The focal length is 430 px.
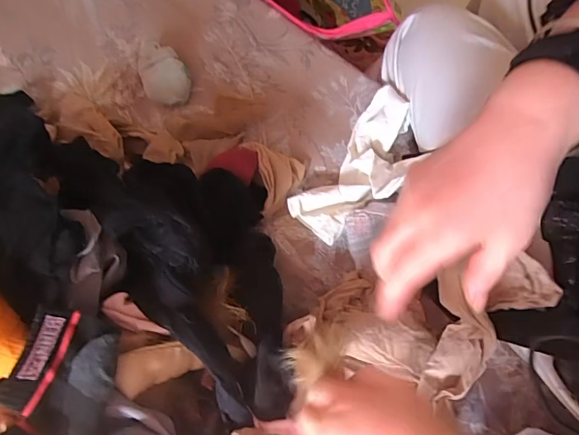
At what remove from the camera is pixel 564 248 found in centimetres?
33.6

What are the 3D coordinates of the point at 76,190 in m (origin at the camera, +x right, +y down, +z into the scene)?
(-0.200, -0.026, 0.405)

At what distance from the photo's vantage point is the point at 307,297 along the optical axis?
0.49 metres

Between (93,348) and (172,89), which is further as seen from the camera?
(172,89)

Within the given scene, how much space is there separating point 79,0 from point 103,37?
7.4 cm

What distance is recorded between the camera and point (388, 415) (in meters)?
0.25

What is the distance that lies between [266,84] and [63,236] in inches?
12.99

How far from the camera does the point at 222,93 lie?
54.1 centimetres

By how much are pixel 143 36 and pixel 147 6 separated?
50 mm

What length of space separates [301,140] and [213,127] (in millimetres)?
107

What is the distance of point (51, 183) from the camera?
0.40 metres

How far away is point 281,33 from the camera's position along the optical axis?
0.58 metres

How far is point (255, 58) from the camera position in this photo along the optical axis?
570mm

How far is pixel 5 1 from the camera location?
1.967 ft

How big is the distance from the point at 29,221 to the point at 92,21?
382mm

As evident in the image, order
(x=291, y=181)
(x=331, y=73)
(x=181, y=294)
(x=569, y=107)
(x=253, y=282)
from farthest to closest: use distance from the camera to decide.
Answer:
(x=331, y=73) > (x=291, y=181) > (x=253, y=282) > (x=181, y=294) > (x=569, y=107)

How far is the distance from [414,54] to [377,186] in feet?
0.52

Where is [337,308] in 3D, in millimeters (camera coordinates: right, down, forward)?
(49, 92, 437)

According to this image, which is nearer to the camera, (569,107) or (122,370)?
(569,107)

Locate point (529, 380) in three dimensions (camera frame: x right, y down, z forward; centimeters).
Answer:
(25.3, 17.2, 45.3)

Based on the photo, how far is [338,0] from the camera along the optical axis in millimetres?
942

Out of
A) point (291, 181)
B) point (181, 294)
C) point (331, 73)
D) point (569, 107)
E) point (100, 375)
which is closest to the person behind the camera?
point (569, 107)

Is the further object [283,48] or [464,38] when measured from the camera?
[283,48]
